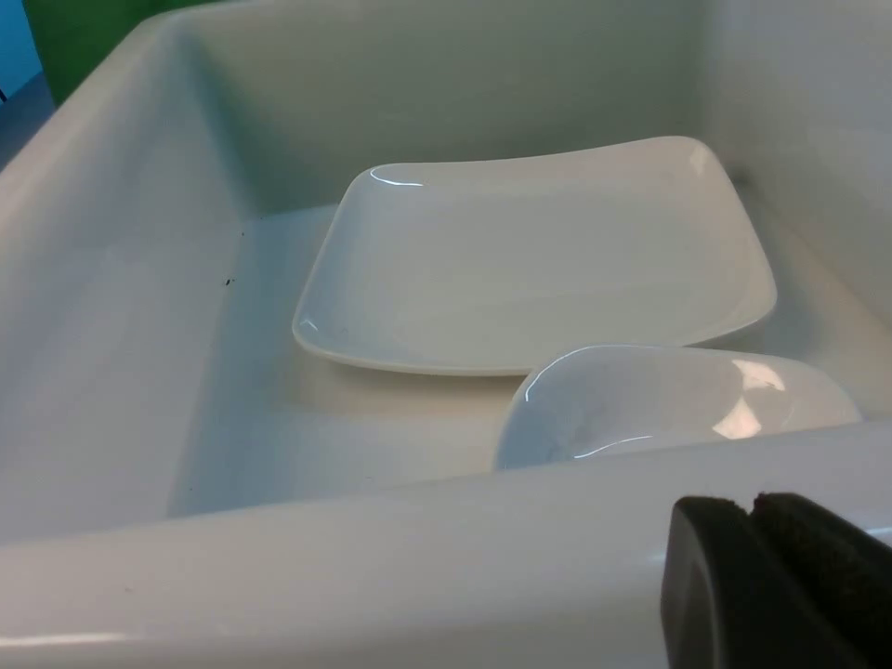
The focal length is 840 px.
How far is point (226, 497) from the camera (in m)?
0.359
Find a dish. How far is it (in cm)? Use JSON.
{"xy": [669, 396], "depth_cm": 35.5}
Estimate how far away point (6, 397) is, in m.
0.260
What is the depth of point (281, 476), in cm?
36.5
